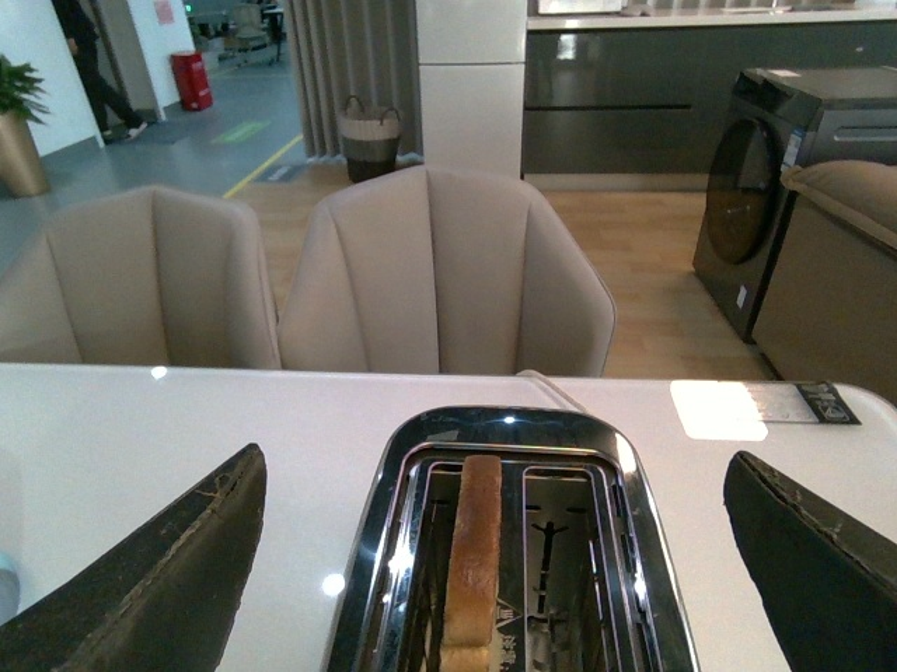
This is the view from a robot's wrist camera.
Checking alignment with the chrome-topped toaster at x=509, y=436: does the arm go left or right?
Right, as far as I can tell.
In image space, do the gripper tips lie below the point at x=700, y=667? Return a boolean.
False.
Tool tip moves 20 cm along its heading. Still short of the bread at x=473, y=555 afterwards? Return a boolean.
False
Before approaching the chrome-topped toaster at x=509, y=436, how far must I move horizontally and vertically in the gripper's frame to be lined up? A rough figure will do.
Move the gripper 3 cm right and 14 cm down.
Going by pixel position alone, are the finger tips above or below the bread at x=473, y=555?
The finger tips appear above the bread at x=473, y=555 in the shot.
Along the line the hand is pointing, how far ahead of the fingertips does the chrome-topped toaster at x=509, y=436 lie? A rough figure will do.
That'd be 18 cm.
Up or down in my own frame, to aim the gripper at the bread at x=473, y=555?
To aim directly at the bread at x=473, y=555, the end effector must shift, in its own frame, down.
